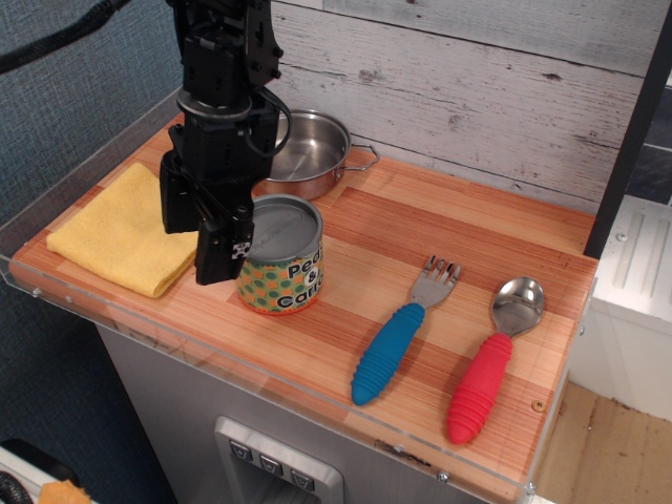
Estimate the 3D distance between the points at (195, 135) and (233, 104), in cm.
2.9
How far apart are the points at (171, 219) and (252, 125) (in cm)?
10.1
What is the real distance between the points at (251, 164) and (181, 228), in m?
0.085
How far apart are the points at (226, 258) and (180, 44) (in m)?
0.124
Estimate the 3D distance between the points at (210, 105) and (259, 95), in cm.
3.7
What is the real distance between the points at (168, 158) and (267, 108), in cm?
8.3
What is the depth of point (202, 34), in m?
0.320
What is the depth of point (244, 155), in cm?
36.3
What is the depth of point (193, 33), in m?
0.318
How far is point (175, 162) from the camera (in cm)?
39.5
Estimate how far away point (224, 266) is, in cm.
38.5
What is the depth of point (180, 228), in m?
0.425
